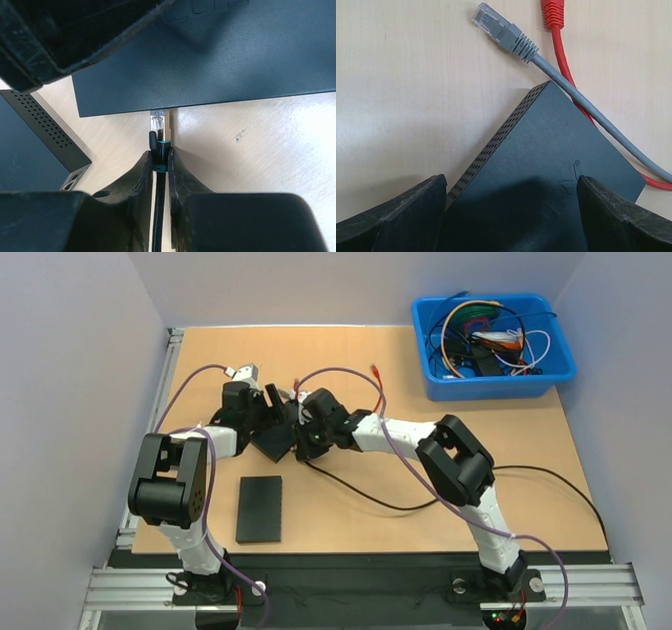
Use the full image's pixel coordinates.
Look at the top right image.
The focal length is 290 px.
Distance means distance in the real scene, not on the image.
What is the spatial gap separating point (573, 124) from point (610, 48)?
8.5 centimetres

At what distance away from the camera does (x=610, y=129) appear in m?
0.193

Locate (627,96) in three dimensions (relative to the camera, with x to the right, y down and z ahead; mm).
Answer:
(95, -23, 219)

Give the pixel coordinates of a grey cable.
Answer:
[507,35]

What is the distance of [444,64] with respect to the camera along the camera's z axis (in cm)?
17.3

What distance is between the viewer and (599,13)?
8.48 inches

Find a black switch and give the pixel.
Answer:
(536, 213)

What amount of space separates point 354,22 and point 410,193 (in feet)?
0.324

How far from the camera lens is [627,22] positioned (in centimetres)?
22.4

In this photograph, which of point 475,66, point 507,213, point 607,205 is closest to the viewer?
point 607,205

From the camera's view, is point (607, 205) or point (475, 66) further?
point (475, 66)

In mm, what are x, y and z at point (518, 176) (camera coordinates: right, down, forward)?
(8, 28, 155)

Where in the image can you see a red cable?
[552, 6]

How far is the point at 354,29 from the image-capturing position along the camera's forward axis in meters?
0.158

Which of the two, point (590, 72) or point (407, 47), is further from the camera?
point (590, 72)

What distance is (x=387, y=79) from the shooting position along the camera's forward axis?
0.162 metres

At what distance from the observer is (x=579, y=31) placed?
208 mm

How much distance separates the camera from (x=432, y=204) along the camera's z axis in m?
0.128

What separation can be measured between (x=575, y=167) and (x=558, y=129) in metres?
0.025

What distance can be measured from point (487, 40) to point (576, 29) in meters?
0.069
